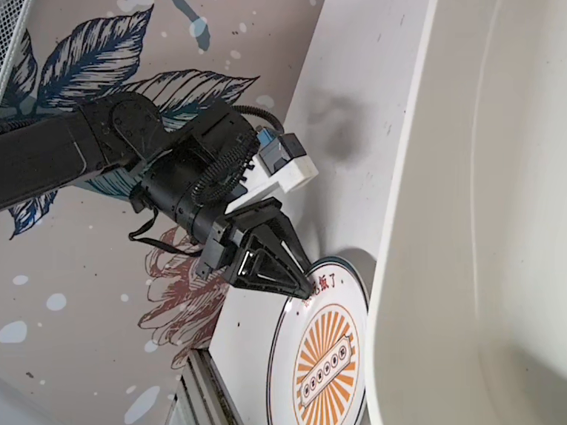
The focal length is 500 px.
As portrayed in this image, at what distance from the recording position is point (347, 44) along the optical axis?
0.602 meters

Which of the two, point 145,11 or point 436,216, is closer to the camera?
point 436,216

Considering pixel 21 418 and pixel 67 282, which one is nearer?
pixel 21 418

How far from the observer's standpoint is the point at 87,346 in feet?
2.569

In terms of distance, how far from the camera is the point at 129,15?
711mm

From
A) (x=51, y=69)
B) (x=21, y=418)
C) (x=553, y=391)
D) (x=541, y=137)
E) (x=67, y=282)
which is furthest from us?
(x=67, y=282)

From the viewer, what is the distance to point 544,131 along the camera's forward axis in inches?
11.50

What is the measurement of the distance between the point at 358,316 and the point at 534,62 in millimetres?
240

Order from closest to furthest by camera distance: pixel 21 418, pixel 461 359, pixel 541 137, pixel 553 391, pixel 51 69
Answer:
pixel 553 391 → pixel 461 359 → pixel 541 137 → pixel 21 418 → pixel 51 69

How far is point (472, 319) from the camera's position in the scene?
28.1 cm

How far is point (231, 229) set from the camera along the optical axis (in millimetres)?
482

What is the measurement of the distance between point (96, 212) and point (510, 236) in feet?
1.975

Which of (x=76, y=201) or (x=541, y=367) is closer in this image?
(x=541, y=367)

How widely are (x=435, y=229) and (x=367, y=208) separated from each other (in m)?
0.190

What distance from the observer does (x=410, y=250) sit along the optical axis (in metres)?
0.270

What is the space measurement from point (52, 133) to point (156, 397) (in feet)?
1.563

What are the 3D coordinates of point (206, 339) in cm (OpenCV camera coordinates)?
(-11.2, 18.9, 83.6)

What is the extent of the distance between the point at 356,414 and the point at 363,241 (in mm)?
143

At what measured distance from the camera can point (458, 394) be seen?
0.259m

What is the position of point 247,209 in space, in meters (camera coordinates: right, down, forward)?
(-0.030, -0.003, 0.510)

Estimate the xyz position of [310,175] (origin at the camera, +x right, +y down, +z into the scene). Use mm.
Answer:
(30, -33, 472)

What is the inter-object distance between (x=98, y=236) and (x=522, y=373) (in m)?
0.626

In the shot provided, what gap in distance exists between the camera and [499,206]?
291mm
